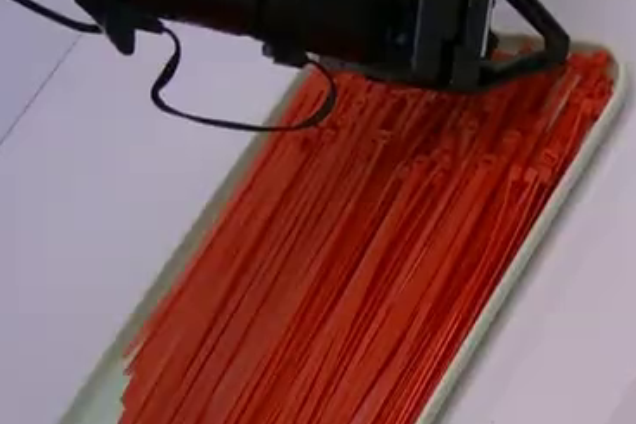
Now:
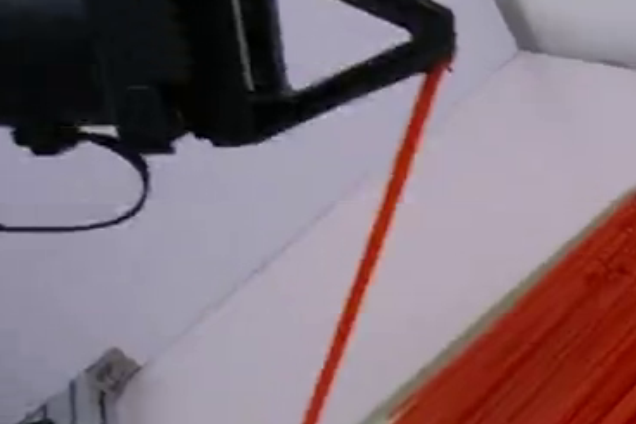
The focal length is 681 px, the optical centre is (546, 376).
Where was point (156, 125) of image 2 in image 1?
moved
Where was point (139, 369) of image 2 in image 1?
out of view
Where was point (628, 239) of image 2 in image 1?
[334, 92]
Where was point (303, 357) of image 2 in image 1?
[10, 323]
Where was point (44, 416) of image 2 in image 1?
out of view
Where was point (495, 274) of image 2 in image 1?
[204, 169]
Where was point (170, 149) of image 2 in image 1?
moved
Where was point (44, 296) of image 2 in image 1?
out of view
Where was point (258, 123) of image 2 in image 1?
moved
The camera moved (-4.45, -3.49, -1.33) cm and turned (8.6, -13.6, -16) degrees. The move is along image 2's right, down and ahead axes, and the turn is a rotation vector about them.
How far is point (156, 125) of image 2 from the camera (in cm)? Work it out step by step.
In image 1: it moved, so can't triangulate
Estimated depth ~ 18.6 cm
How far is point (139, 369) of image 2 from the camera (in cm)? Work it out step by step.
In image 1: out of view, so can't triangulate
Estimated depth ~ 79.8 cm
